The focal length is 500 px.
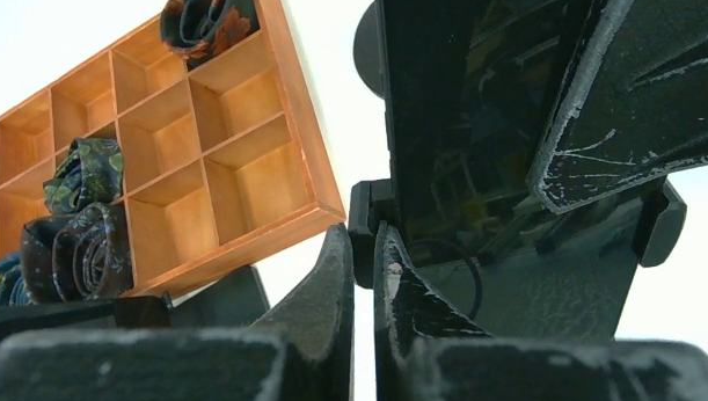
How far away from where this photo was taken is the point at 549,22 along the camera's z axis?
4.10 inches

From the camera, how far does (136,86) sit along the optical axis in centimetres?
51.3

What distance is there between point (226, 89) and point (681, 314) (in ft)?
1.339

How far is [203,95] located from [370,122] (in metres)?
0.160

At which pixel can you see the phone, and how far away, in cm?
(467,93), 11.9 cm

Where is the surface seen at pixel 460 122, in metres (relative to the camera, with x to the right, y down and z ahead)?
(0.027, -0.020, 0.124)

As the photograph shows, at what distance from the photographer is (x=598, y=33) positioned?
93mm

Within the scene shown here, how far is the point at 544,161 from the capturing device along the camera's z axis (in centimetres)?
12.0

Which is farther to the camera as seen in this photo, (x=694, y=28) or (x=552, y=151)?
(x=552, y=151)

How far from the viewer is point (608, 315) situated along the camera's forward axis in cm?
15.6

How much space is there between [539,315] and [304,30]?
380 mm

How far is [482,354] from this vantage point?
33 millimetres

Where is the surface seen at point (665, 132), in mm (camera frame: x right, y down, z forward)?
(69, -15, 107)

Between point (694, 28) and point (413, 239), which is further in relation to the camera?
point (413, 239)

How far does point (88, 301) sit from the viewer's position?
0.361 metres

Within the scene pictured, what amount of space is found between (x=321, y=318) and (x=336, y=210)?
12.16 inches

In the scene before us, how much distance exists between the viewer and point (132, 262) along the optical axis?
42.1 cm

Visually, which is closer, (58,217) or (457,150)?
(457,150)
